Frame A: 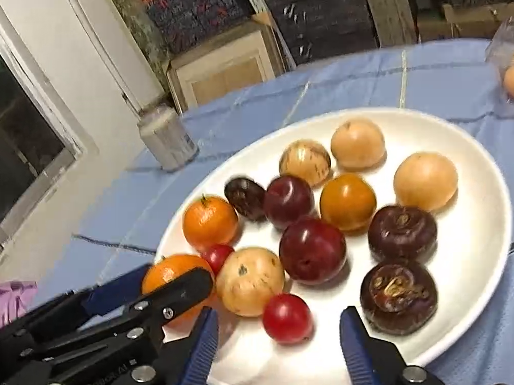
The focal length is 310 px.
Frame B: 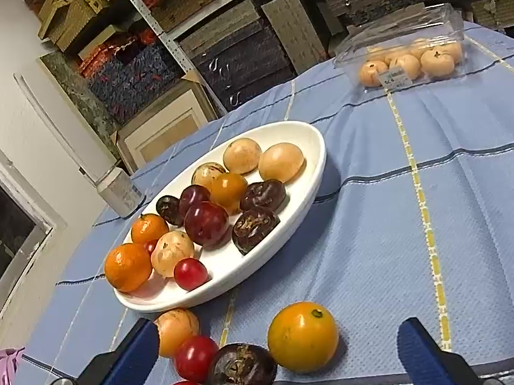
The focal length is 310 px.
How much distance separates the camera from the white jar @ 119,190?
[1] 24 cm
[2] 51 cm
[2] 51 cm
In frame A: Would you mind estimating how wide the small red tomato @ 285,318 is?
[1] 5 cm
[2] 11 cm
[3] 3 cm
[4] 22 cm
[3] 3 cm
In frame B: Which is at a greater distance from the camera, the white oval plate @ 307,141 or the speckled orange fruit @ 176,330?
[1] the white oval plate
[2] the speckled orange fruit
[1] the white oval plate
